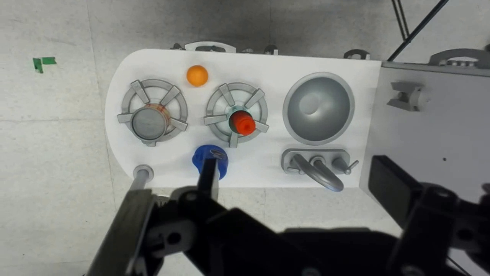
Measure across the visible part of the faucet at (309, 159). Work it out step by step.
Actual span ≈ 14.8 cm
Edge pixels: (287, 150), (347, 174)
Apparent span = √((347 − 287)² + (174 − 150)²) = 65 px
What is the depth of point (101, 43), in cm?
95.7
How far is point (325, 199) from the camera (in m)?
1.226
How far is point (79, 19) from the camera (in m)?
0.929
